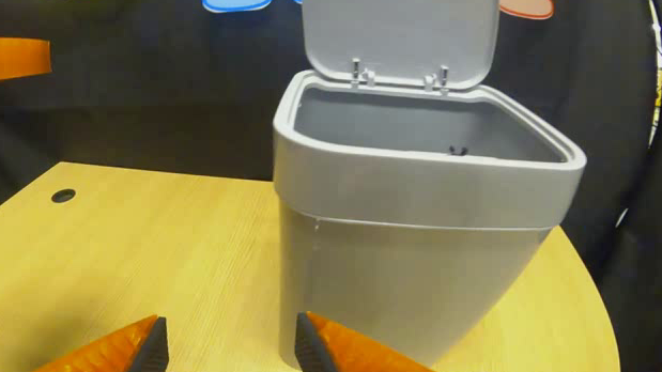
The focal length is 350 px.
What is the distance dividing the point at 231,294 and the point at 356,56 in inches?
13.90

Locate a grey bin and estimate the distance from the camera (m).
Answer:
(397, 252), 0.218 m

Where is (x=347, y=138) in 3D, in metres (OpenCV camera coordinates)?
(0.019, -0.059, 0.377)

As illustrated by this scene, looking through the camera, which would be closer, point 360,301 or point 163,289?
point 360,301

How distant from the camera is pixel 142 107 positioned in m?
0.566

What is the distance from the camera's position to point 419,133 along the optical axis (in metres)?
0.370

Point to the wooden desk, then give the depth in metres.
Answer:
(97, 252), 0.428 metres

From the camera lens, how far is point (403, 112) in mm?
353

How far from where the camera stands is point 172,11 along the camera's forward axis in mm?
461

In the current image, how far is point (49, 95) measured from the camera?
52.9 cm

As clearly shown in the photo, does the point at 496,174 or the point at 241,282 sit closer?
the point at 496,174

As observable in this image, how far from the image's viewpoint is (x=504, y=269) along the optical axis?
0.732ft

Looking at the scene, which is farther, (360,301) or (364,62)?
(364,62)

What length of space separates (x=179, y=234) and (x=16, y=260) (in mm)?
293

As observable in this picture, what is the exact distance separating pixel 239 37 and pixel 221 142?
22.9 cm

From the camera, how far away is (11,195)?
0.614 meters

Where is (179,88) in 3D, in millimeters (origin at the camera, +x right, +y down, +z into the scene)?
(-264, -202, 547)

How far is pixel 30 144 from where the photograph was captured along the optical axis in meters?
0.589

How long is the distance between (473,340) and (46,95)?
0.925m
